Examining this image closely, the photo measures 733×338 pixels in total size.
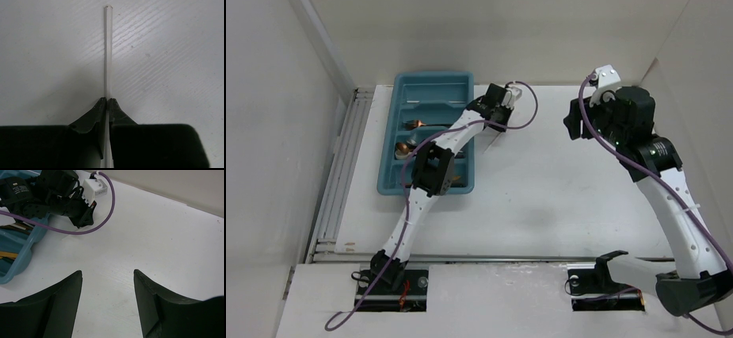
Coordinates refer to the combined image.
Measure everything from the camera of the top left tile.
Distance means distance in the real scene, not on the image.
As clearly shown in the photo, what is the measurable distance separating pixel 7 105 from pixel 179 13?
0.665ft

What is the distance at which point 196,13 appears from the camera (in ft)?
0.469

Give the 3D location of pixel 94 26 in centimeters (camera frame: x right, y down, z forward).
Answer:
(-1.9, -5.9, 13.6)

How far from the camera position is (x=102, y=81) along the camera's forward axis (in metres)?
0.145

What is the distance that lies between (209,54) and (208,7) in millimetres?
49

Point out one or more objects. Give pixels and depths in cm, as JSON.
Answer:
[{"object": "thin silver chopstick", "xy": [109, 52], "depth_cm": 14.1}]

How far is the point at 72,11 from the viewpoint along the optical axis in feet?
0.434

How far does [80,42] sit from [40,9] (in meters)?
0.048

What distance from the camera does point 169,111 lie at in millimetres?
158

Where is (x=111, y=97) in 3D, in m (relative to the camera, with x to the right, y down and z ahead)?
(-0.002, 0.012, 0.149)

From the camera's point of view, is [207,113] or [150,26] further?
[207,113]

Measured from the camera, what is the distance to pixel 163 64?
149 mm

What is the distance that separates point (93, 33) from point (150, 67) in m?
0.070

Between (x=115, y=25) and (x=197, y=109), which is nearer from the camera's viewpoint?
(x=115, y=25)

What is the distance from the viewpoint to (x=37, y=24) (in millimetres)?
131

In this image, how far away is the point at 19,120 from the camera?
5.68 inches

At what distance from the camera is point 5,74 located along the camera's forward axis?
136 mm
